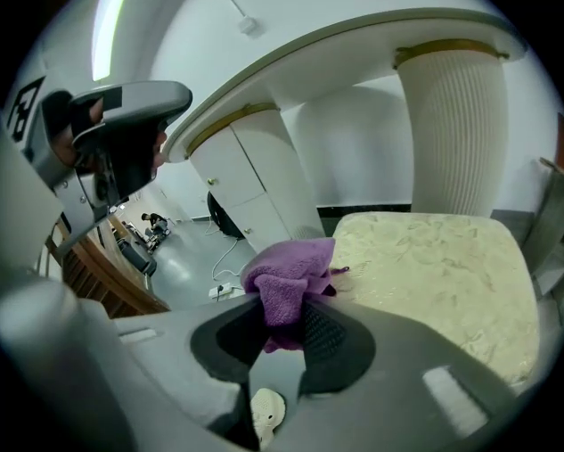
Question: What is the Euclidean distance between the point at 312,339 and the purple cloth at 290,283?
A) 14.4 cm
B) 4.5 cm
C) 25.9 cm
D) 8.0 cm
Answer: B)

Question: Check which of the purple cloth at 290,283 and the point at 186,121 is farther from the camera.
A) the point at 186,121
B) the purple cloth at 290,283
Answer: A)

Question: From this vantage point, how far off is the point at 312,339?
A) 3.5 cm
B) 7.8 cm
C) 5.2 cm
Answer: B)

